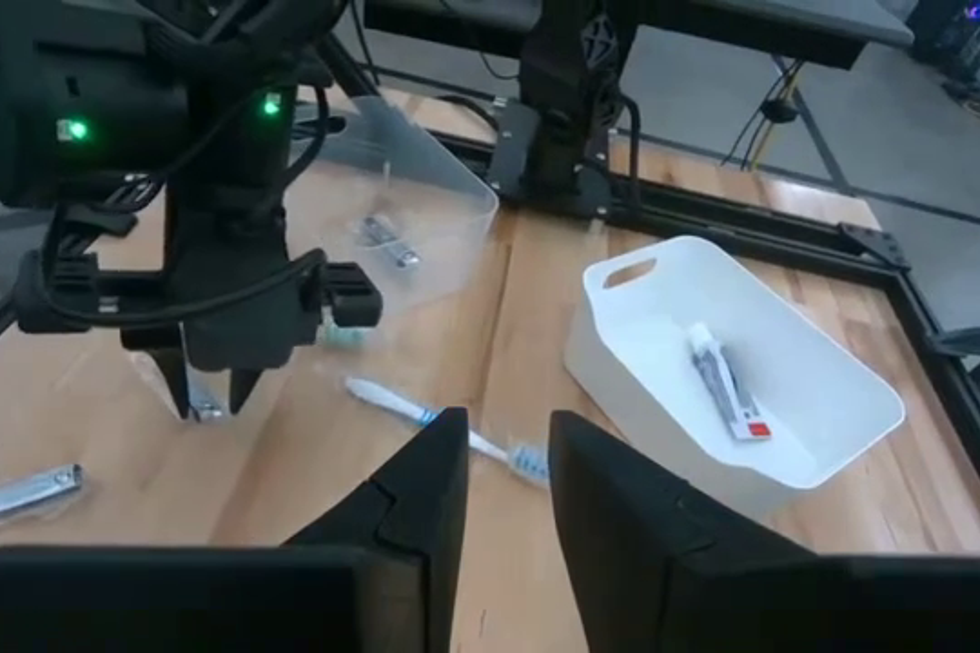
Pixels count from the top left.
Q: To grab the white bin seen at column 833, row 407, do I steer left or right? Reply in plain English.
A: That's right.
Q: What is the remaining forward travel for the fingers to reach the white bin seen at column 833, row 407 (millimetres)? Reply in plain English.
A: 267 mm.
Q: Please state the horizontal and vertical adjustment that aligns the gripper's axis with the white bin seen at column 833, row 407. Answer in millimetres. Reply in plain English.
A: You'd move 247 mm to the right and 138 mm down.
